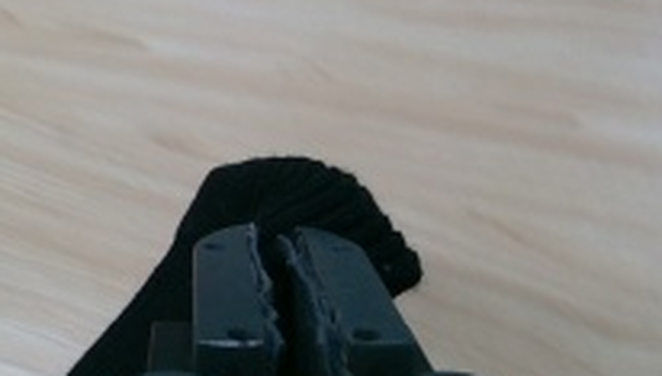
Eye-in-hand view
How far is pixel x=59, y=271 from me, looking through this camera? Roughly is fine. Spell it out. Twenty-one centimetres.
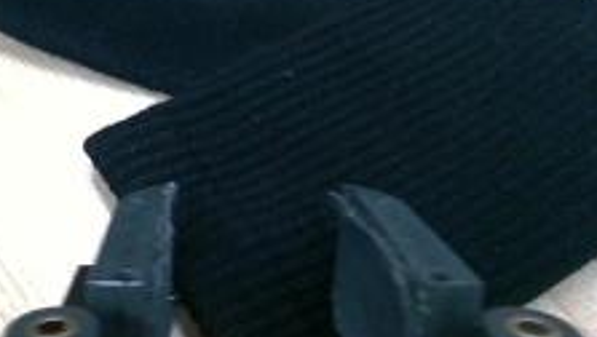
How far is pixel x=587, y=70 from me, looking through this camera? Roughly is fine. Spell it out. Thirteen centimetres.
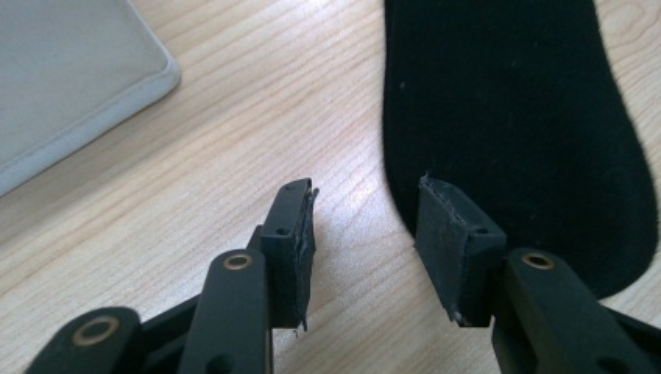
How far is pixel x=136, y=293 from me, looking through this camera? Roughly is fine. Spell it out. Eleven centimetres.
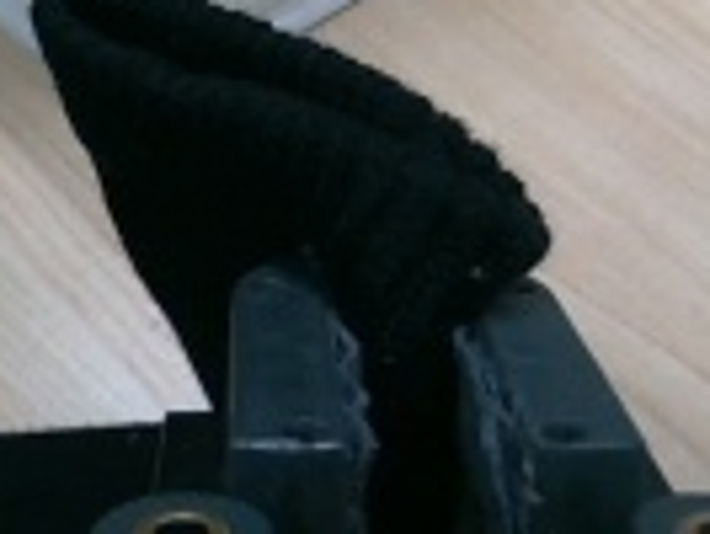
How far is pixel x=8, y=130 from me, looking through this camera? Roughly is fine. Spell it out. Twenty-seven centimetres.
